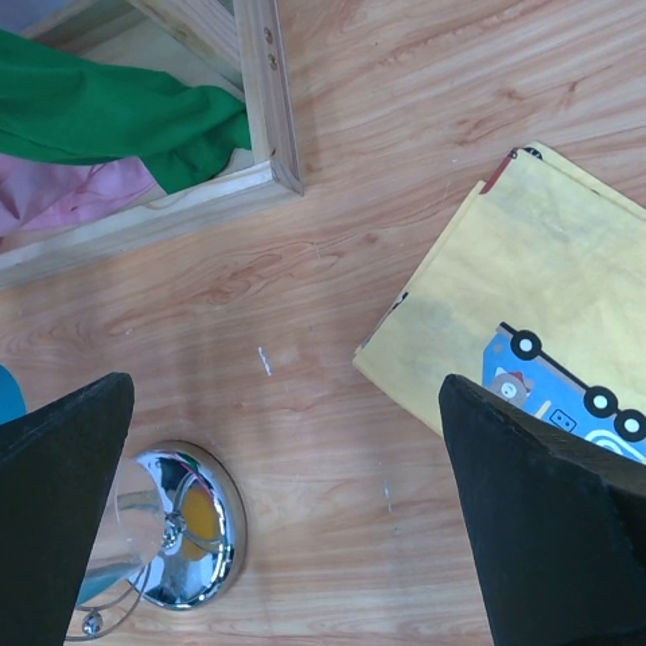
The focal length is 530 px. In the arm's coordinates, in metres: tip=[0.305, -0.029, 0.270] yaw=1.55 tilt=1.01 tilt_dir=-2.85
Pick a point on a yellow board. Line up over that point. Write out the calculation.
Yellow board: at (567, 323)
Spot straight below the gripper: (450, 371)
Gap right in the image ≈ 0.077 m
Gap up in the image ≈ 0.033 m
Image right, in the arm's axes = (cos(yaw), sin(yaw)) = (cos(1.55), sin(1.55)) = (0.021, 1.000)
Image up, in the arm's axes = (-sin(yaw), cos(yaw)) = (-1.000, 0.021)
Move = gap right × image right + gap up × image up = 0.077 × (0.021, 1.000) + 0.033 × (-1.000, 0.021) = (-0.031, 0.078) m
New position = tip + move = (0.305, -0.029) + (-0.031, 0.078) = (0.274, 0.049) m
Distance to move = √((-0.031)² + 0.078²) = 0.084 m
Lined up to begin with (within 0.02 m)? 0.084 ≥ 0.02, so no
